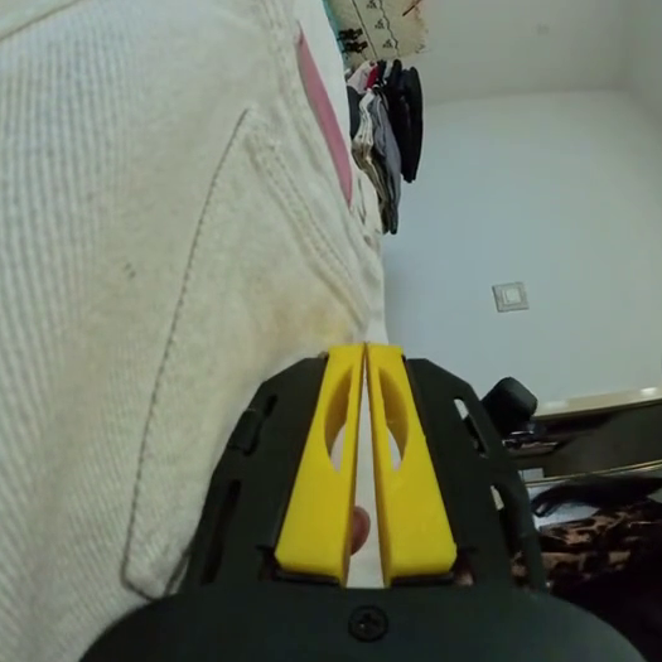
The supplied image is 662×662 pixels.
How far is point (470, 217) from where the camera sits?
6.372 feet

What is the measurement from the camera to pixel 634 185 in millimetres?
1621

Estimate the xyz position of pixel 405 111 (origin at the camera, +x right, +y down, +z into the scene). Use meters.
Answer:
(0.238, -0.737, 1.045)

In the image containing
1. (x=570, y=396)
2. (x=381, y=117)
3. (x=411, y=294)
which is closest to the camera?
(x=381, y=117)

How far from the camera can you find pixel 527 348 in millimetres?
1536

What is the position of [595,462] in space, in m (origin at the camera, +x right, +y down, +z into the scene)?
(1.187, 0.577, 1.245)

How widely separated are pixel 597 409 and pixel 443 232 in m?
1.266

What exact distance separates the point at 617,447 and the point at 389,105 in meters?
1.682

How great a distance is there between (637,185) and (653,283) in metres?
0.744

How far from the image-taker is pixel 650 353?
4.184 ft

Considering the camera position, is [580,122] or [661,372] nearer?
[661,372]

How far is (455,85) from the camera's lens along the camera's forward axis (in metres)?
2.311

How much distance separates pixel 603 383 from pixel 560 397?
23.1 cm

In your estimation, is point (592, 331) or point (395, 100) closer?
point (395, 100)

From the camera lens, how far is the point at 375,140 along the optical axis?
92.2cm

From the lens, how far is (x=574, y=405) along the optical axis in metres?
1.305

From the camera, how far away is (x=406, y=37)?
1957mm

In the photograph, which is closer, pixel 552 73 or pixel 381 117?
pixel 381 117

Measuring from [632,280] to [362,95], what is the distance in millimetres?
1616

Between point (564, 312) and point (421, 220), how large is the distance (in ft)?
3.247

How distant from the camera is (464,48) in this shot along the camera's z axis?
2.033 m

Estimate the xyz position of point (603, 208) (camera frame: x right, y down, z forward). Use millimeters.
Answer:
(1596, -755, 1650)

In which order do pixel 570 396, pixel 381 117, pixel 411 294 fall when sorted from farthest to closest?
1. pixel 411 294
2. pixel 570 396
3. pixel 381 117
